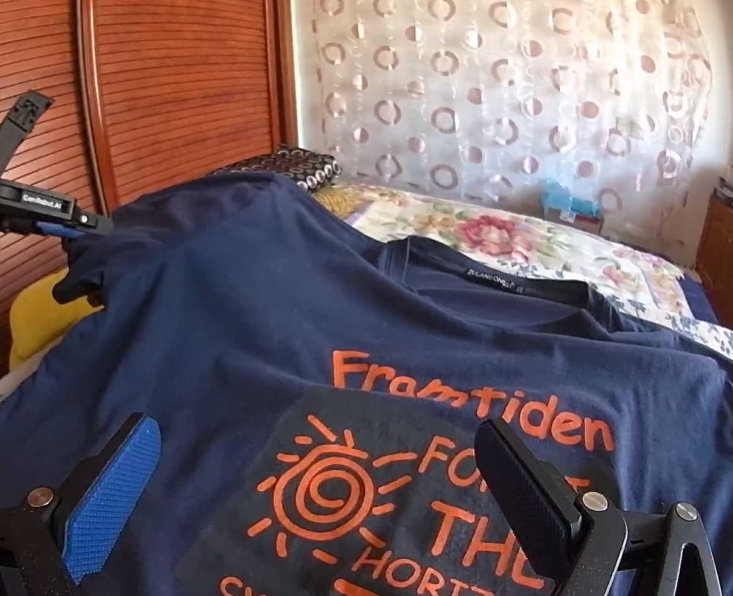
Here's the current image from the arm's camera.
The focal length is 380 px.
Say the depth of the spot at (333, 333). Report lengths in m. Leave out the unit.
0.285
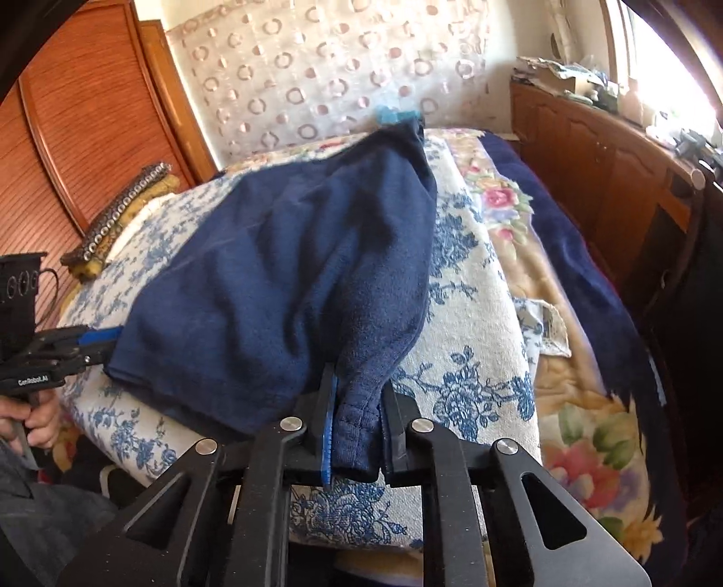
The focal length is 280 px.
Say the depth of the spot at (426, 239). Report lengths in m. Leave out the unit.
0.154
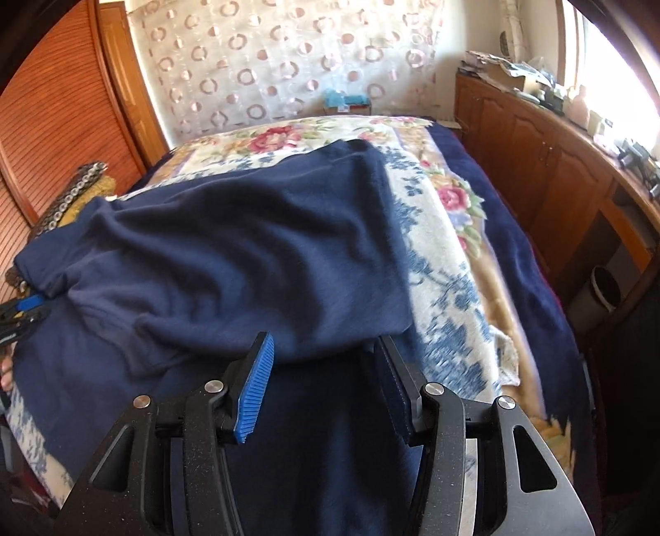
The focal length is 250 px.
Say the depth of the spot at (156, 171). Report lengths in m. Leave out the unit.
0.962
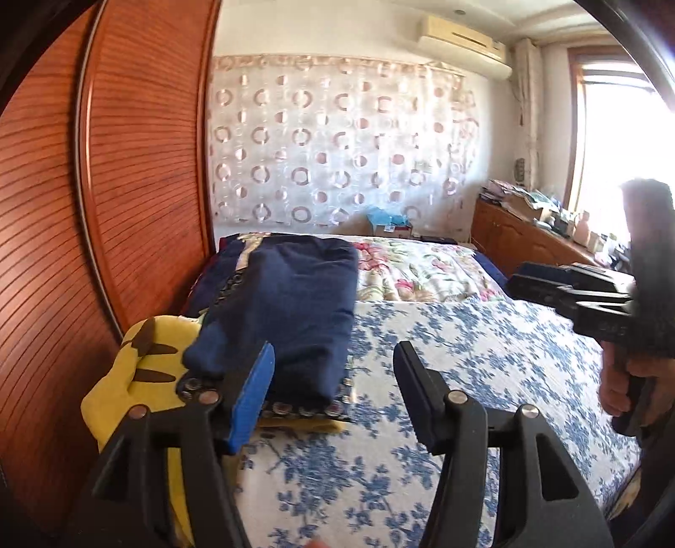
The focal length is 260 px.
Say the depth of the spot at (486, 137). Report lengths in m. Leave out the unit.
1.775
